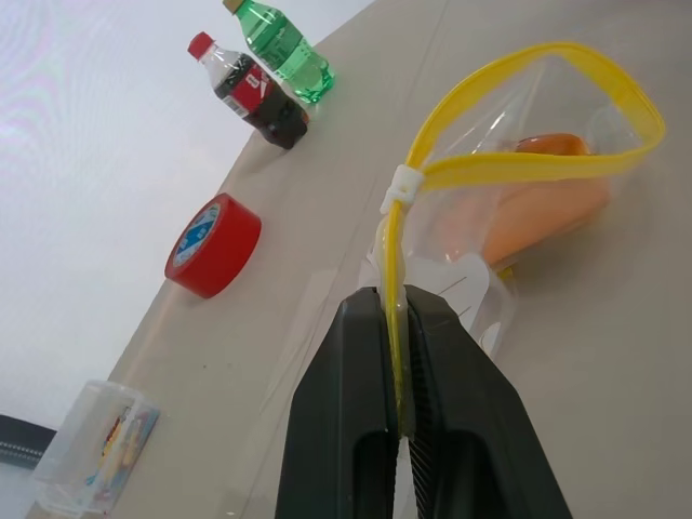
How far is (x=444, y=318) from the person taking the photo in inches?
3.00

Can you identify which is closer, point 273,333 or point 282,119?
point 273,333

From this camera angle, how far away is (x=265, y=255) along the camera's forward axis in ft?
1.326

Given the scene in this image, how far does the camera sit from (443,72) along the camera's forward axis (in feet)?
1.218

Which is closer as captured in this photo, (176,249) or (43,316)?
(176,249)

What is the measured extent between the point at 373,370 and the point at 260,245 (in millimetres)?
374

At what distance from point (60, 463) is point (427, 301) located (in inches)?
17.32

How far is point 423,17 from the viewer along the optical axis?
0.498 m

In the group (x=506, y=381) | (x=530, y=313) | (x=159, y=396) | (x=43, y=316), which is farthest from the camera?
(x=43, y=316)

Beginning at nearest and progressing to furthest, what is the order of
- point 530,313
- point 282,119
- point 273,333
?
point 530,313 → point 273,333 → point 282,119

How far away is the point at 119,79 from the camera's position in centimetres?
69.2

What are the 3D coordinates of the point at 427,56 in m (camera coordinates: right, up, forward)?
(0.078, 0.201, 0.419)

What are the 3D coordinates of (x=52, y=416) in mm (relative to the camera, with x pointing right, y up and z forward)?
(-484, -256, 689)

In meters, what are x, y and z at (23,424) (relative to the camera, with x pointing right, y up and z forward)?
(-0.512, -0.259, 0.663)

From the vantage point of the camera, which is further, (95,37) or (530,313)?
(95,37)

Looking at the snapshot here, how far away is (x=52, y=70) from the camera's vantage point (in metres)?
0.643

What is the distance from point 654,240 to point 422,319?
127 millimetres

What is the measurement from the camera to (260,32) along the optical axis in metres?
0.488

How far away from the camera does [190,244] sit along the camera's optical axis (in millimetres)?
448

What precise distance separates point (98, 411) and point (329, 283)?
263 mm

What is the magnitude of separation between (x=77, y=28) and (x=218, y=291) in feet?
1.775

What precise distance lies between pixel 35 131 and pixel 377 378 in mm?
776

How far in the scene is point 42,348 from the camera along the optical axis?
677 millimetres
